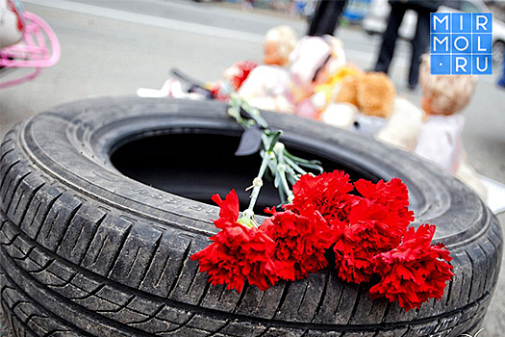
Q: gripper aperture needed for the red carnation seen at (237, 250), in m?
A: approx. 0.070 m
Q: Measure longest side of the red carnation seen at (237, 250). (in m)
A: approx. 0.098 m
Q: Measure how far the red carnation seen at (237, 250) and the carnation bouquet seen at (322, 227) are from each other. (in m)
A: approx. 0.087 m
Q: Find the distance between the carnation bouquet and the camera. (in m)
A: approx. 0.819 m
